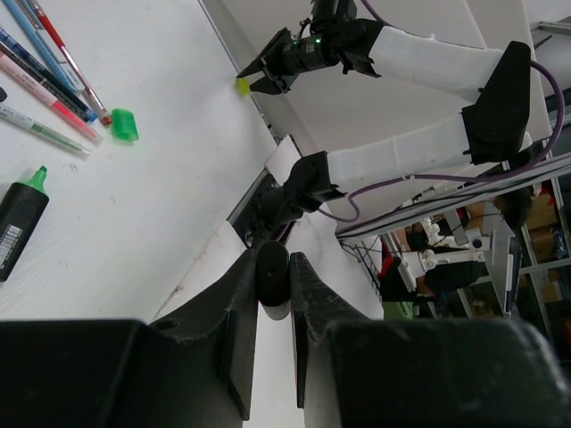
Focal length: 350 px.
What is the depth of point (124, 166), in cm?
38.1
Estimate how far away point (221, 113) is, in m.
0.608
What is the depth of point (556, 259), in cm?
338.1
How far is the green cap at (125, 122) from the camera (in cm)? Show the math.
Physical span ≈ 3.4 cm
Opposite edges: (125, 110), (125, 140)
Apparent span = 140 - 110 = 30 px
Depth = focal length · physical span / apparent span = 350 · 3.4 / 30 = 39.7 cm
